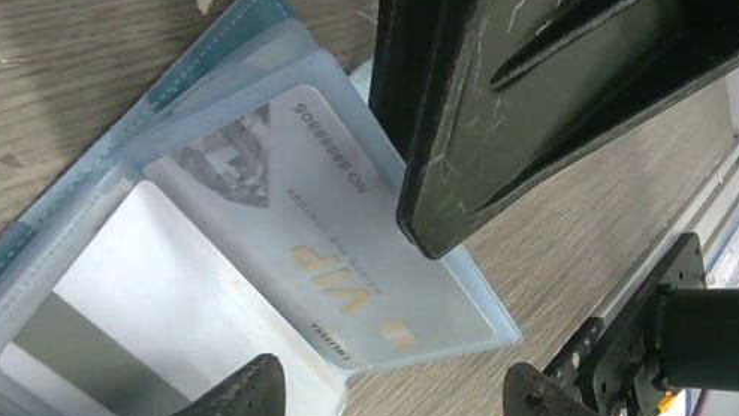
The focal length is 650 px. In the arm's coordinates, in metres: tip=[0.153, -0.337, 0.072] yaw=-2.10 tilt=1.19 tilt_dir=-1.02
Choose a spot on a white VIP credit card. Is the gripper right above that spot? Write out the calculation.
White VIP credit card: pixel (273, 180)
Spot straight below the gripper: (240, 370)
Error right in the picture ≈ -0.024 m (as if seen from straight overhead; perspective puts the point's pixel right of the landing spot)
Error up in the picture ≈ 0.043 m
Picture right, in the arm's axes = (cos(yaw), sin(yaw)) = (cos(-2.10), sin(-2.10)) = (-0.505, -0.863)
Picture up, in the arm's axes = (-sin(yaw), cos(yaw)) = (0.863, -0.505)
Move = error right · picture right + error up · picture up = -0.024 · (-0.505, -0.863) + 0.043 · (0.863, -0.505) = (0.049, -0.001) m
New position = tip + move = (0.153, -0.337) + (0.049, -0.001) = (0.202, -0.338) m
Distance to move = √(0.049² + (-0.001)²) = 0.049 m
Lined up (within 0.02 m)? 0.049 ≥ 0.02, so no
